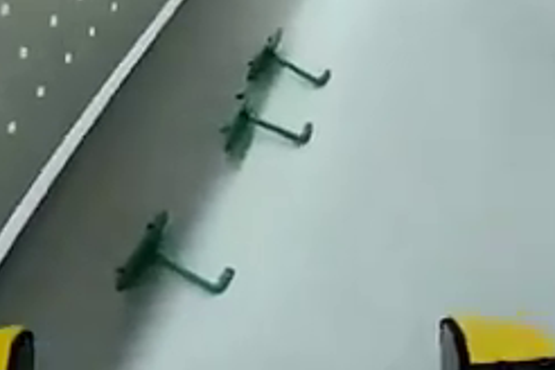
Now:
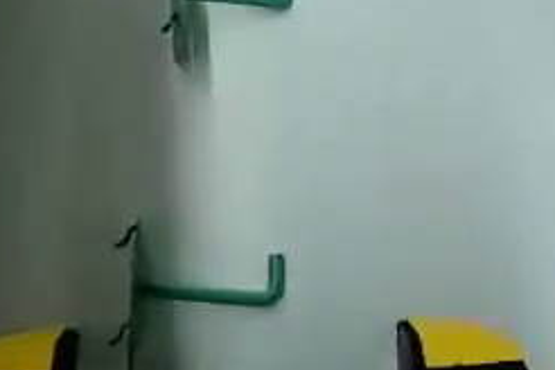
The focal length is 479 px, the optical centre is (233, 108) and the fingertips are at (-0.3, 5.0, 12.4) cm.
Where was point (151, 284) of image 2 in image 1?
[156, 251]
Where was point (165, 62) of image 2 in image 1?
[218, 146]
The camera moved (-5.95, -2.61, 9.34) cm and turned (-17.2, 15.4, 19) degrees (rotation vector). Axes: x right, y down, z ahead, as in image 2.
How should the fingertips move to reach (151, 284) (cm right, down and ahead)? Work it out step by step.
Match in image 1: (156, 251)
Lens distortion: large, but it has little effect on this depth
With the camera's turn undone = (156, 251) rotated by (17.2, -15.4, -19) degrees = (54, 149)
Shift in y = 149 - 284 = -135 px
Pixels from centre = 149 - 108 = 41 px
Depth = (focal length · move down - pixels from centre · move ahead) / shift = (479 · (-2.61) - 41 · 9.34) / (-135) = (-1250.19 - 382.94) / (-135) = -1633.13 / (-135) = 12.1 cm
Right of the camera ≈ -2.2 cm
Down from the camera ≈ 4.7 cm
Offset = (right, down, depth) - fingertips = (-2.2, 4.7, 12.1) - (-0.3, 5.0, 12.4) = (-1.9, -0.3, -0.3) cm
Would closing now pinch that exact spot? yes
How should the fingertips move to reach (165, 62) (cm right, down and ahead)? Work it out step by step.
Match in image 1: (218, 146)
Lens distortion: small
With the camera's turn undone = (218, 146) rotated by (17.2, -15.4, -19) degrees = (74, 26)
Shift in x = 74 - 165 = -91 px
Pixels from centre = 74 - 233 = -159 px
Depth = (focal length · move right - pixels from centre · move ahead) / shift = (479 · (-5.95) - (-159) · 9.34) / (-91) = (-2850.05 - (-1485.06)) / (-91) = -1364.99 / (-91) = 15.0 cm
Right of the camera = (x - centre x) · depth / focal length = (165 - 233) · 15.0 / 479 = -2.1 cm
Down from the camera = (y - centre y) · depth / focal length = (62 - 108) · 15.0 / 479 = -1.4 cm
Offset = (right, down, depth) - fingertips = (-2.1, -1.4, 15.0) - (-0.3, 5.0, 12.4) = (-1.8, -6.4, 2.6) cm
Would closing now pinch that exact spot? no
